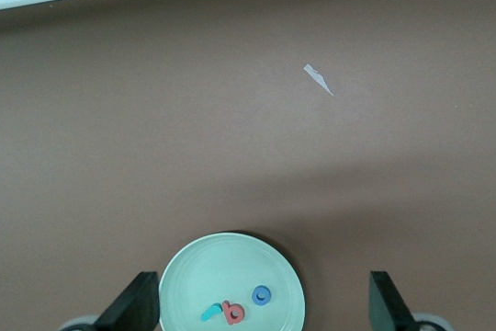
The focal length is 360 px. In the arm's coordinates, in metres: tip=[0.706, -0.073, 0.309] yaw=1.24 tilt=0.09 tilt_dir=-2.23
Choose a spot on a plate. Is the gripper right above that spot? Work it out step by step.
Plate: pixel (231, 260)
Where the gripper would land: (299, 176)
Gap right in the image ≈ -0.094 m
Gap up in the image ≈ -0.114 m
Image right, in the arm's axes = (cos(yaw), sin(yaw)) = (cos(1.24), sin(1.24)) = (0.325, 0.946)
Image up, in the arm's axes = (-sin(yaw), cos(yaw)) = (-0.946, 0.325)
Move = gap right × image right + gap up × image up = -0.094 × (0.325, 0.946) + (-0.114) × (-0.946, 0.325) = (0.077, -0.126) m
New position = tip + move = (0.706, -0.073) + (0.077, -0.126) = (0.783, -0.199) m
Length of the move = √(0.077² + (-0.126)²) = 0.148 m
Lined up (within 0.02 m)? 0.148 ≥ 0.02, so no
